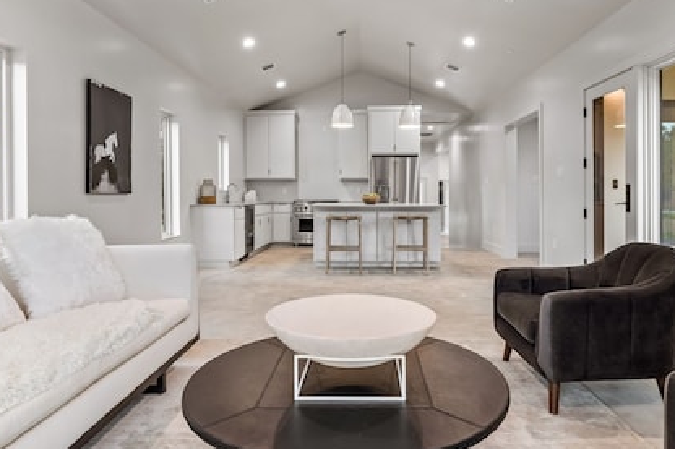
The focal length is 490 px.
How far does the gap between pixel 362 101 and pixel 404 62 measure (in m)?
1.73

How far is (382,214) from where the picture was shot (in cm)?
626

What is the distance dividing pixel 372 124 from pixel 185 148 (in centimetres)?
358

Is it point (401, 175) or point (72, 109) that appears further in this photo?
point (401, 175)

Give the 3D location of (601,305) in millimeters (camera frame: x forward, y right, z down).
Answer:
(2077, 1122, 342)

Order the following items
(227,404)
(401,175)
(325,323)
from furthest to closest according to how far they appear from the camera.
(401,175) → (325,323) → (227,404)

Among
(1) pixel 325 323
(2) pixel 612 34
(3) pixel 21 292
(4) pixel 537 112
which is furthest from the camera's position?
(4) pixel 537 112

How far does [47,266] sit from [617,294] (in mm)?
2550

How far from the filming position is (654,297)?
208 centimetres

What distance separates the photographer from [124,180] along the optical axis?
14.7 ft

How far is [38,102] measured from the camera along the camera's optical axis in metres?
3.35

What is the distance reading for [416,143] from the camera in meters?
8.63

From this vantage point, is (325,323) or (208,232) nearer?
(325,323)

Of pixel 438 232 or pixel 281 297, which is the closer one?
pixel 281 297

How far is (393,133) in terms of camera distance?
8.57 metres

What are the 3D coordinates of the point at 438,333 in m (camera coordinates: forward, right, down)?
(3.49, 0.72, 0.77)

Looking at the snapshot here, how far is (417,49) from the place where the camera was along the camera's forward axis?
6.71m

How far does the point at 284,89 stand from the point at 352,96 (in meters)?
1.36

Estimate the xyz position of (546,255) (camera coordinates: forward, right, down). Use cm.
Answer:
(577, 247, 36)

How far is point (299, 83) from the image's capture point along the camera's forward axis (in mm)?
8473

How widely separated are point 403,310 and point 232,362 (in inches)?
25.1

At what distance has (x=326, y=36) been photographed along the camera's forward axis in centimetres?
653

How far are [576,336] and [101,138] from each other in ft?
12.5
